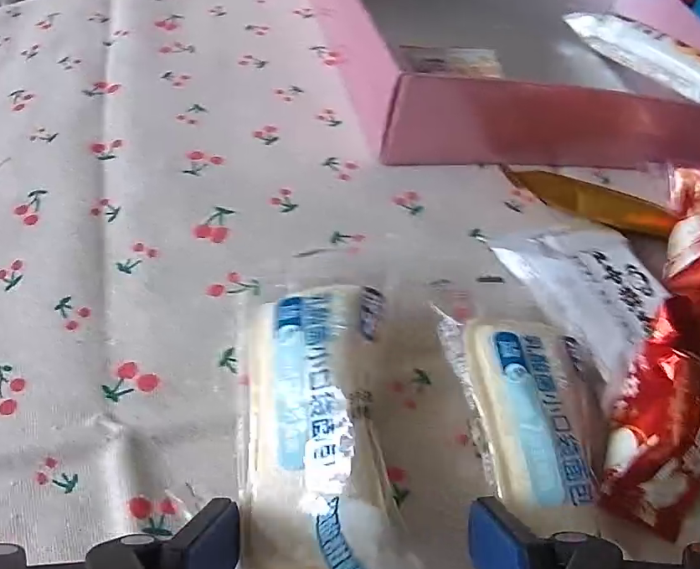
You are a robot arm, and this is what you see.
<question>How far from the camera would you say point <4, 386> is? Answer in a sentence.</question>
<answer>It's roughly 17.1 cm from the lens.</answer>
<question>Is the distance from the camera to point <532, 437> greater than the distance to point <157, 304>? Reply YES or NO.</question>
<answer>NO</answer>
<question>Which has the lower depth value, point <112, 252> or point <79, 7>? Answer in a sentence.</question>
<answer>Point <112, 252> is nearer.</answer>
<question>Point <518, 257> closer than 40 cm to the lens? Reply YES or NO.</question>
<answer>YES</answer>
